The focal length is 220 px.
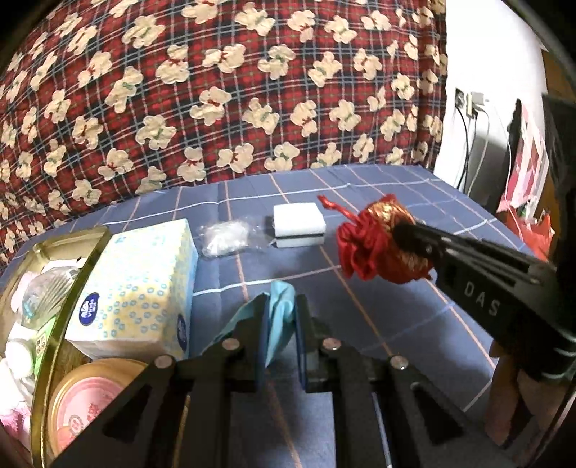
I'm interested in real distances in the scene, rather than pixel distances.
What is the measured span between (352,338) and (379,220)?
0.091 m

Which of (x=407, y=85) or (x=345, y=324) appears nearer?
(x=345, y=324)

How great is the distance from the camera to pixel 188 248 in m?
0.190

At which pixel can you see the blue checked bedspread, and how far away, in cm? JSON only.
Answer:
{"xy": [377, 316], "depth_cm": 16.8}

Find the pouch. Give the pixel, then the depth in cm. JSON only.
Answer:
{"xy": [374, 241], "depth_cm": 12.2}

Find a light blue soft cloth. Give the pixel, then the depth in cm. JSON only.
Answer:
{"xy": [279, 289], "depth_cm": 12.1}

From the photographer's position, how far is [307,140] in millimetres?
425

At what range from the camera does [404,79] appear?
0.363 metres

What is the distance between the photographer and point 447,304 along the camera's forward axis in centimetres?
16.8

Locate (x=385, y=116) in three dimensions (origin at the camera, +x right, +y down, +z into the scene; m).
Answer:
(0.250, -0.312, 0.419)

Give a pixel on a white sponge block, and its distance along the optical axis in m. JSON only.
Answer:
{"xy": [298, 223], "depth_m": 0.233}

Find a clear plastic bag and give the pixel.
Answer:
[225,235]

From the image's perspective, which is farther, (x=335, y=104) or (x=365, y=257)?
(x=335, y=104)

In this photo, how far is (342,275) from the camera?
0.208 m

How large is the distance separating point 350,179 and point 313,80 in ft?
0.721

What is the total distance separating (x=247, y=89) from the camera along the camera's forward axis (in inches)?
12.54

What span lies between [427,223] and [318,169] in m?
0.255

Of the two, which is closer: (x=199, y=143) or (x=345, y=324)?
(x=345, y=324)

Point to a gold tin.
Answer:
[64,248]

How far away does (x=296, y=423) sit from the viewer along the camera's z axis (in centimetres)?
10.4

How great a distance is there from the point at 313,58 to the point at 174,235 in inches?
16.31

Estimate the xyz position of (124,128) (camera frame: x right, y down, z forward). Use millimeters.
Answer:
(-280, -209, 274)

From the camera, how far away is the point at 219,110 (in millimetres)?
328
